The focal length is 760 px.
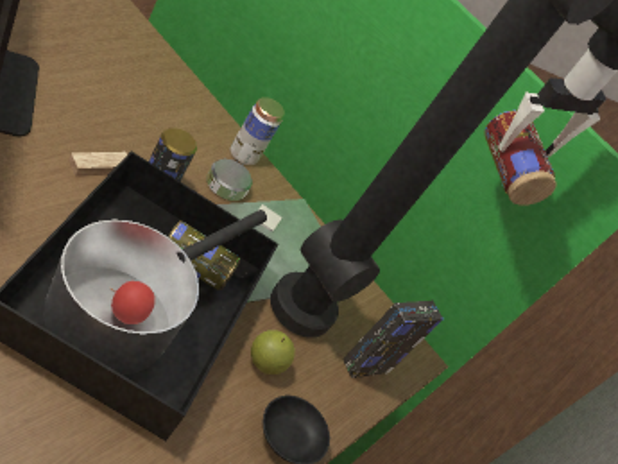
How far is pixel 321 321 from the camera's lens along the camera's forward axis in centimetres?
131.8

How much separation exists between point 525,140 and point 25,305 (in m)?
0.852

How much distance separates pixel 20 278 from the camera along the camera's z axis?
1.077 metres

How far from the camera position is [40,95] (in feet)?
4.610

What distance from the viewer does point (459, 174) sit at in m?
1.583

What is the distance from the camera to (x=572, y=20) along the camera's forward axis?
899mm

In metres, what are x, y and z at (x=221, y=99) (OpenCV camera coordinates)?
(-0.226, -0.341, 1.965)

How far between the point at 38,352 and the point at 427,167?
1.947 feet

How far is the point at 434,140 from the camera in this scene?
1.048 meters

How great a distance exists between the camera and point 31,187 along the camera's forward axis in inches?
49.44

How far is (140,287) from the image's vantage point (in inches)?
44.54

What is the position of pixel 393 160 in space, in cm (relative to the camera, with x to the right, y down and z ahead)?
(12.2, -10.4, 110.9)

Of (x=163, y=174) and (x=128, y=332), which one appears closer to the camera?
(x=128, y=332)

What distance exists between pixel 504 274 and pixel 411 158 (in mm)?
595

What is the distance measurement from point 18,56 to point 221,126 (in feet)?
1.358

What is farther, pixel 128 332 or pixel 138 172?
pixel 138 172
